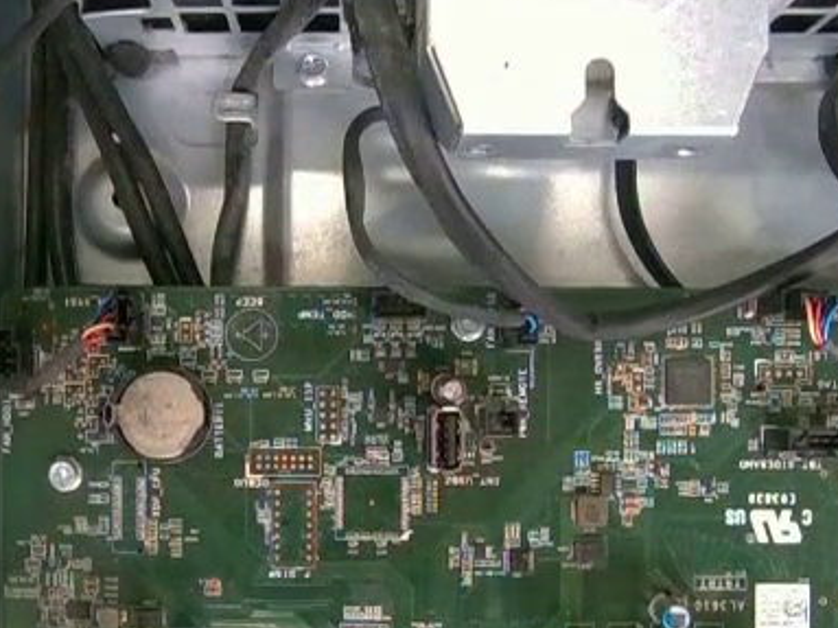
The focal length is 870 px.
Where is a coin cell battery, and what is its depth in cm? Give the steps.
Position in the image: (165, 410)
Edge pixels: (130, 448), (198, 379)
Apparent size = √((198 - 130)² + (448 - 379)²) = 97 px
True size ≈ 2.2 cm
Depth = focal length · true size / apparent size = 870 · 2.2 / 97 = 19.7 cm
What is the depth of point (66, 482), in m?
0.20
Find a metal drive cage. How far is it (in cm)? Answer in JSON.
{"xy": [609, 9], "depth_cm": 12.2}
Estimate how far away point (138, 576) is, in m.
0.20
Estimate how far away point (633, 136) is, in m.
0.12
